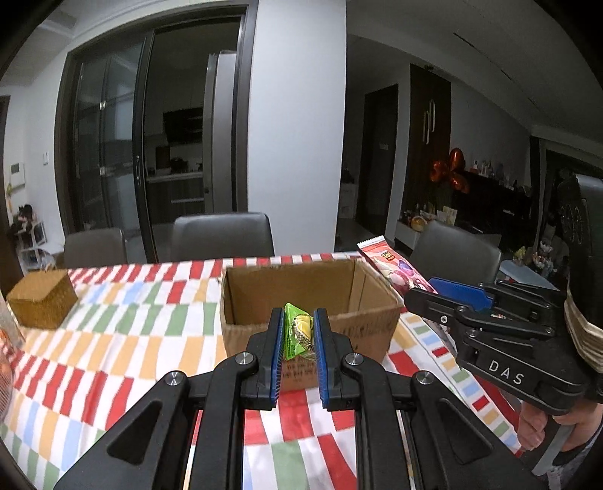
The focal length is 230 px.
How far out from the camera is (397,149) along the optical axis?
2.383 metres

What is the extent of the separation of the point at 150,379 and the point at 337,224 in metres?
3.371

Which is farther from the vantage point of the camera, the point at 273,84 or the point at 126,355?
the point at 273,84

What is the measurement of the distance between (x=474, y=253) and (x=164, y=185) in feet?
11.700

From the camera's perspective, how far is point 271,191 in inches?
54.72

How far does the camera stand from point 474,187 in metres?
2.259

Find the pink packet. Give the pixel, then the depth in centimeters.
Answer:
(392, 266), 16.4 centimeters

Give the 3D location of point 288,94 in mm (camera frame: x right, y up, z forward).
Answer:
(-63, 965, 1138)

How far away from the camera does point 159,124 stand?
2.604 m

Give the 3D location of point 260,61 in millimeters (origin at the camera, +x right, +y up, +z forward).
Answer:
(-227, 1164, 1005)

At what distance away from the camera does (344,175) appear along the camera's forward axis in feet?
11.733

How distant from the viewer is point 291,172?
4.465 feet

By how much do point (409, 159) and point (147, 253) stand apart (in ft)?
8.799

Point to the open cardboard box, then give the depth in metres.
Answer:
[302,290], 0.403 metres

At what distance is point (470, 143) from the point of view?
86.64 inches

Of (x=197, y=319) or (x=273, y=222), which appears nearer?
(x=197, y=319)

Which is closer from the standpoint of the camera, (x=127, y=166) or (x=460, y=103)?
(x=127, y=166)

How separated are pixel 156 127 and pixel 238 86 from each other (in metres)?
2.547

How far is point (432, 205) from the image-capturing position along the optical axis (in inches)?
95.78

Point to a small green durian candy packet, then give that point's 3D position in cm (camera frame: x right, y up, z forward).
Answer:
[299, 334], at (0.0, -3.9, 11.0)
